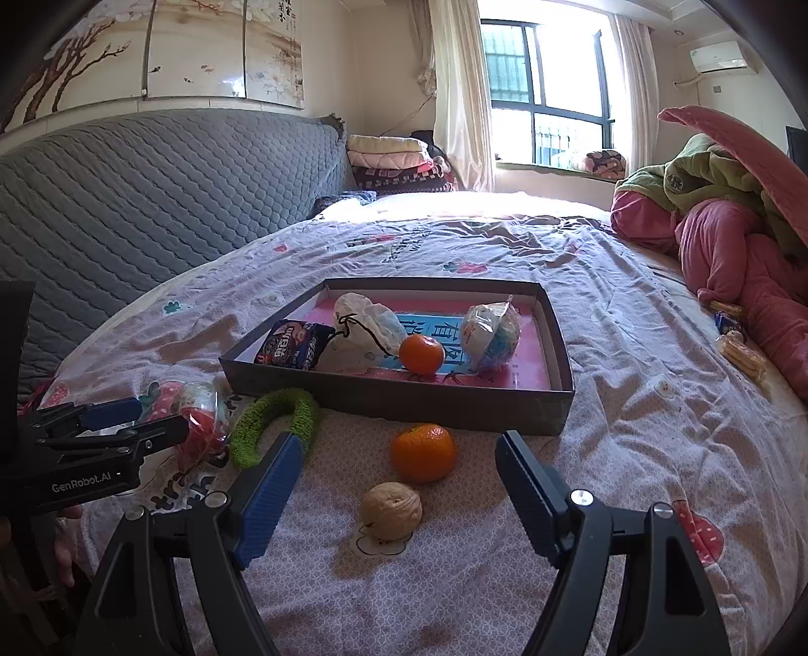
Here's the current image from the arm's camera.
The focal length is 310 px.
Operator: I'm wondering whether the orange @ (422, 452) is less wide than 20 mm.
Robot: No.
Operator: From the camera, how far is the orange @ (422, 452)? No need to be exact.
Robot: 170 mm.
Operator: Please tell me the depth of the grey quilted headboard @ (181, 194) as seen from the camera. No need to be exact.
Robot: 641 mm.
